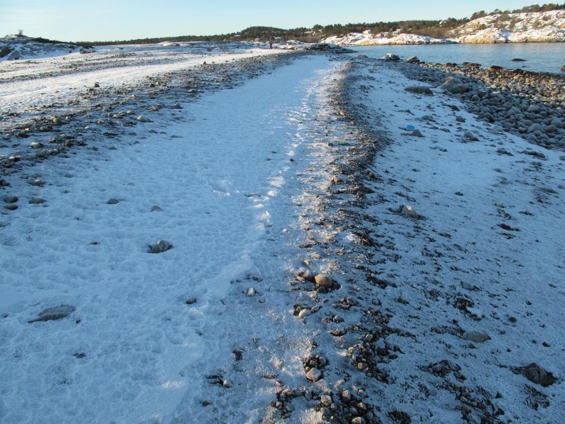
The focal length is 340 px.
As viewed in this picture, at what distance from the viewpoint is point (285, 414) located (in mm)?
2358

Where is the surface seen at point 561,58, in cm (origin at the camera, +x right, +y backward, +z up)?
(2980, -3650, 1635)

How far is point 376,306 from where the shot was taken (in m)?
3.46

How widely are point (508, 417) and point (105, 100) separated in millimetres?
11796

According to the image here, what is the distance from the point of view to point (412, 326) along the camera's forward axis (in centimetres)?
328

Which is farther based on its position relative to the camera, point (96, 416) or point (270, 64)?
point (270, 64)

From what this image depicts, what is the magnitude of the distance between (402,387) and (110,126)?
823 cm

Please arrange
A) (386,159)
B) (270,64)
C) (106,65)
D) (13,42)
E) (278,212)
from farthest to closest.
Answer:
(13,42) > (270,64) > (106,65) > (386,159) > (278,212)

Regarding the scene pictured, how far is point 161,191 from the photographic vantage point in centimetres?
562

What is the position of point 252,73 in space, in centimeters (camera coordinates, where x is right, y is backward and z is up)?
(-169, -1925, 776)

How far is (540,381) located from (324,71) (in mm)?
23637

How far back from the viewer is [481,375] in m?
2.87

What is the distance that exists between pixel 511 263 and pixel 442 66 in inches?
1235

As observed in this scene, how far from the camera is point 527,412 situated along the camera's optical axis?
262 cm

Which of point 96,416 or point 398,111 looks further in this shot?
point 398,111

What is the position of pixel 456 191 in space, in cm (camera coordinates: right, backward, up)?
(342, -673, 40)

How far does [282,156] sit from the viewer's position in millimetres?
7715

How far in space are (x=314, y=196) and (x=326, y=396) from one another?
3.71 meters

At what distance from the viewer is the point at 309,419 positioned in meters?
2.33

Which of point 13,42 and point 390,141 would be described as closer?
point 390,141

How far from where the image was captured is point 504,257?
4.74 m

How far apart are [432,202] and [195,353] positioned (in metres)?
4.96

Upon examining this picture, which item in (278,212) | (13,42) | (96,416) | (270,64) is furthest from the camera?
(13,42)
